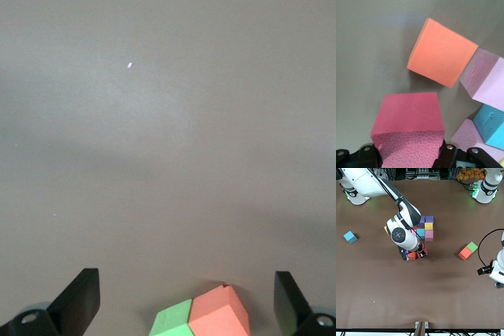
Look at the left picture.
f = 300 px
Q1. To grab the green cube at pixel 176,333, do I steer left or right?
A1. Easy: left.

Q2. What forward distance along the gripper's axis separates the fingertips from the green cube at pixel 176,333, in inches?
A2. Approx. 8.4 inches.

